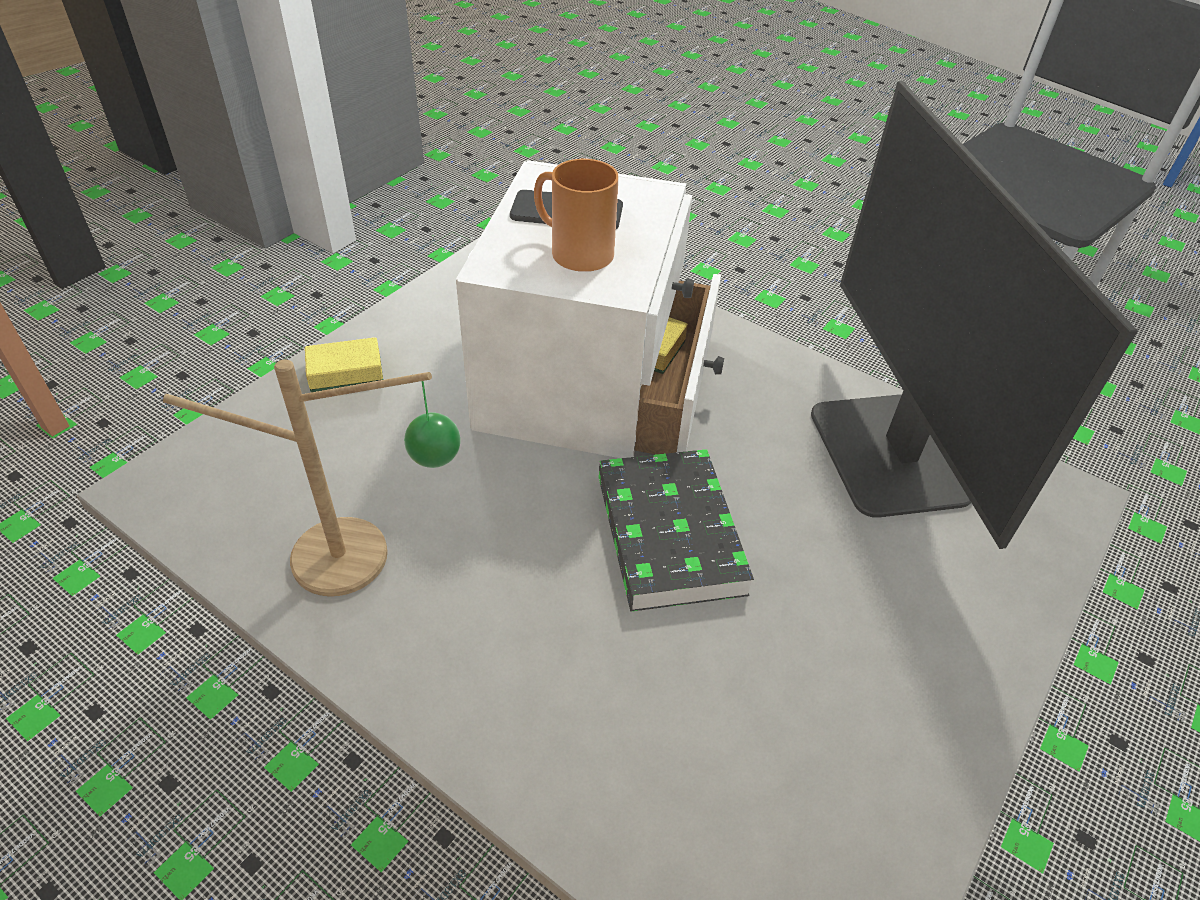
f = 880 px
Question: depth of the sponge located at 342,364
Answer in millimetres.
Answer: around 1289mm

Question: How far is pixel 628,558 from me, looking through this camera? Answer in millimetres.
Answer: around 1065mm

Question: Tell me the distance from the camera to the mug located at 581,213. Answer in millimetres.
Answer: around 1034mm

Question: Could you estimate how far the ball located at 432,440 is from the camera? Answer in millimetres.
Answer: around 873mm

